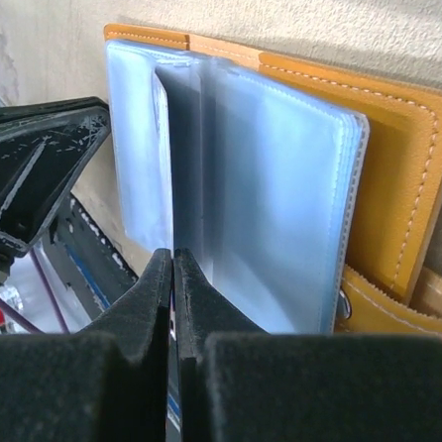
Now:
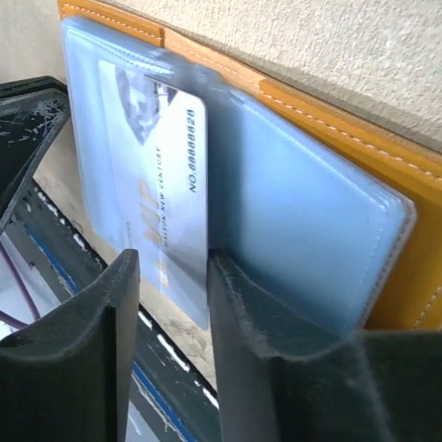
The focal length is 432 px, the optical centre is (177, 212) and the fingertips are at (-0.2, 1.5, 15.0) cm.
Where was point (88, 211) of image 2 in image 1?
[123, 218]
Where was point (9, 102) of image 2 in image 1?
[60, 116]
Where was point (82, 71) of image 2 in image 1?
[121, 86]
